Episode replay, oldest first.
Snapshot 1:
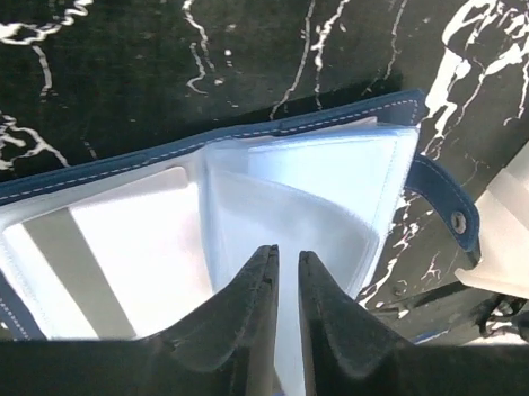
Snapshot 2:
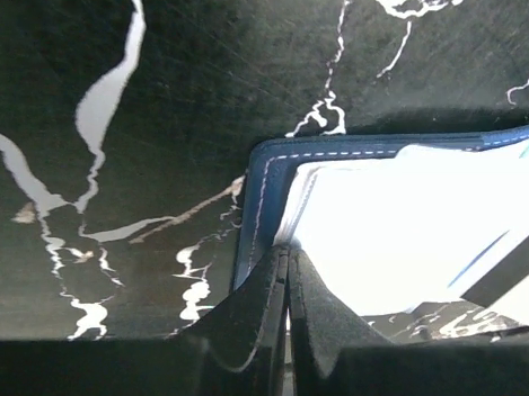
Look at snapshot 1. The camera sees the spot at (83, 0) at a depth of 11.3 centimetres.
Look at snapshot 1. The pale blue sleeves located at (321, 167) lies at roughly 17.1 centimetres from the camera.
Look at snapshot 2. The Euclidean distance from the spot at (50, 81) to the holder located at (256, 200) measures 5.5 centimetres.
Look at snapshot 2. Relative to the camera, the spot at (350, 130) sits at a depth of 11.4 centimetres.
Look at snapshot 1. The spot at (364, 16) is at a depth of 14.8 centimetres.
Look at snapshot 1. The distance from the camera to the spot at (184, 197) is 16.3 centimetres.
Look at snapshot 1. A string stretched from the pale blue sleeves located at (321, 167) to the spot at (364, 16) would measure 5.2 centimetres.
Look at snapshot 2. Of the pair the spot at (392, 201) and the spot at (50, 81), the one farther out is the spot at (392, 201).
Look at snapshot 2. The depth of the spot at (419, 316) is 25.1 centimetres.
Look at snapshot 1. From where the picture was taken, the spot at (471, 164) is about 24.2 centimetres away.
